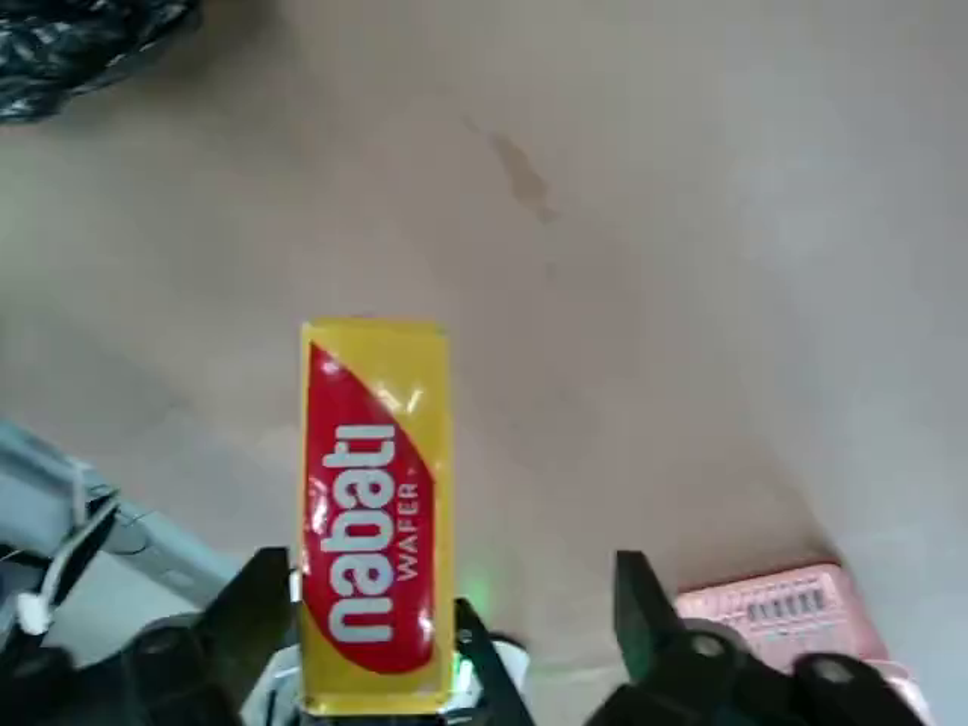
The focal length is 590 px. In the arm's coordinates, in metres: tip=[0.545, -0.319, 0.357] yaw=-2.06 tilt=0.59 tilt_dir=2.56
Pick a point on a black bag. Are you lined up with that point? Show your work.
Black bag: pixel (65, 49)
Going straight down, the gripper lands at: (455, 561)
Error right in the image ≈ -0.291 m
Error up in the image ≈ 0.055 m
Image right, in the arm's axes = (cos(yaw), sin(yaw)) = (cos(-2.06), sin(-2.06)) = (-0.470, -0.883)
Image up, in the arm's axes = (-sin(yaw), cos(yaw)) = (0.883, -0.470)
Move = error right × image right + error up × image up = -0.291 × (-0.470, -0.883) + 0.055 × (0.883, -0.470) = (0.185, 0.231) m
Target = tip + move = (0.545, -0.319) + (0.185, 0.231) = (0.730, -0.088) m
Length of the move = √(0.185² + 0.231²) = 0.296 m
Lined up (within 0.02 m)? 0.296 ≥ 0.02, so no
